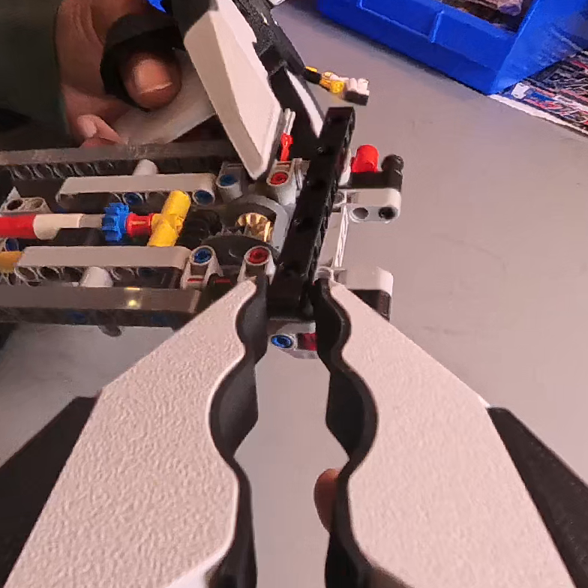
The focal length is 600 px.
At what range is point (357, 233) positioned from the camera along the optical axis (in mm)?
330

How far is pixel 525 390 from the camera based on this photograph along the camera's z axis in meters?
0.263

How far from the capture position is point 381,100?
462 millimetres

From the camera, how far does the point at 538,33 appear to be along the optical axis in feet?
1.589

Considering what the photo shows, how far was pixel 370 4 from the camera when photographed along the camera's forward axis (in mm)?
518

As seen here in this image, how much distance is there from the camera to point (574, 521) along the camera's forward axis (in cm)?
7.3

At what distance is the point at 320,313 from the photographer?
5.02 inches
